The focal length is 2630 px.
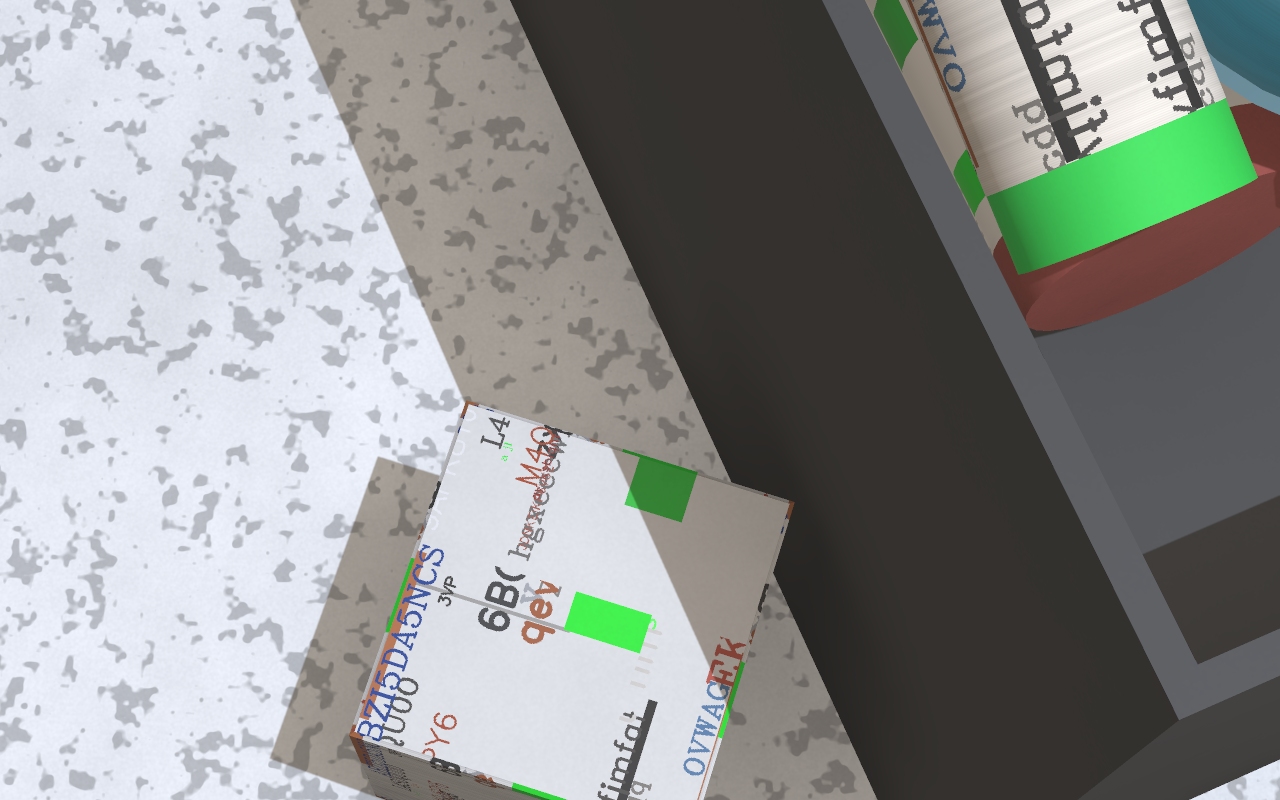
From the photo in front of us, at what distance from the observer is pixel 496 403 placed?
554 millimetres

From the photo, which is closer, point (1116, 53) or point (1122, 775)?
point (1122, 775)

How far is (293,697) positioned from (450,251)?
10.1cm

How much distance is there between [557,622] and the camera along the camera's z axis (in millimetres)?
466

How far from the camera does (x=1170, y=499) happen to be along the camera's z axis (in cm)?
54.9

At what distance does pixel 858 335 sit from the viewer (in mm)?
394

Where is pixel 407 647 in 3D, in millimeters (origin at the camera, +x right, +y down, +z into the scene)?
(-41, 44, 464)

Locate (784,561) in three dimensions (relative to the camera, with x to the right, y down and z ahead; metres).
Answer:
(0.029, 0.032, 0.527)

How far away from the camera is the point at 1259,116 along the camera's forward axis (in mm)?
511

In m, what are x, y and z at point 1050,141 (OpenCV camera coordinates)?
(0.070, -0.044, 0.448)

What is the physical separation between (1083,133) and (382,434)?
0.574 ft

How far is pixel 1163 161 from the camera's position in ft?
1.46

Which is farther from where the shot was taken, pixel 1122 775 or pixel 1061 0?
pixel 1061 0

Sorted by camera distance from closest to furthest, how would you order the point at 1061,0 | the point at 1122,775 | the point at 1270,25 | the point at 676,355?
the point at 1122,775
the point at 1061,0
the point at 1270,25
the point at 676,355

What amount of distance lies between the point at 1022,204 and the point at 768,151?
0.07 meters

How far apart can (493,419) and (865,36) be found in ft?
0.51

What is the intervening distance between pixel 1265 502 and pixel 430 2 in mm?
210

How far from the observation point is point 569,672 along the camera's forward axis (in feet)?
1.52

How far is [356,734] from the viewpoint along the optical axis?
460 mm

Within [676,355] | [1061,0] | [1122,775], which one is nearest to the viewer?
[1122,775]

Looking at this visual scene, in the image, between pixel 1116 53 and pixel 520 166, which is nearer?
pixel 1116 53

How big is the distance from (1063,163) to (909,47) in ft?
0.31

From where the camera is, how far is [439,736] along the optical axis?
460 mm
